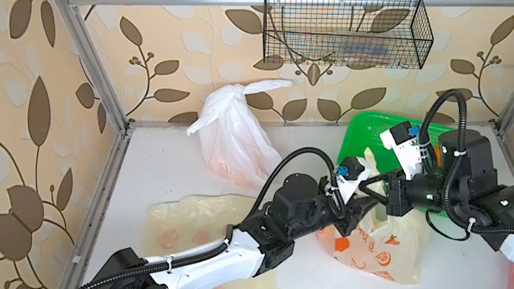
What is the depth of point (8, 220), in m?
0.786
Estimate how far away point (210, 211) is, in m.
0.996
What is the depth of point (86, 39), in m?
1.026
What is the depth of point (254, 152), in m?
1.025
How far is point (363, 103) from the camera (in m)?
1.209
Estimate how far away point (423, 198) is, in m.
0.630
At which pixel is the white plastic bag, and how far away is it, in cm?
(238, 149), 100.2 cm
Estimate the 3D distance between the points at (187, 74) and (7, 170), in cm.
51.1
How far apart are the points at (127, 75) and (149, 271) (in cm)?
80.9
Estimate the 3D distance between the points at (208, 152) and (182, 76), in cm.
23.9
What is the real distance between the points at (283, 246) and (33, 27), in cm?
72.5
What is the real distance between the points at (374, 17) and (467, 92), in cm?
40.9
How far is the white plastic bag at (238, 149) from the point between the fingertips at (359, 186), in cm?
37.9
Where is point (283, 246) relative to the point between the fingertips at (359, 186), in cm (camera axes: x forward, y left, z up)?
-10.2, 13.7, -9.0
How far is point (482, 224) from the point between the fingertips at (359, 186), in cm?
24.4
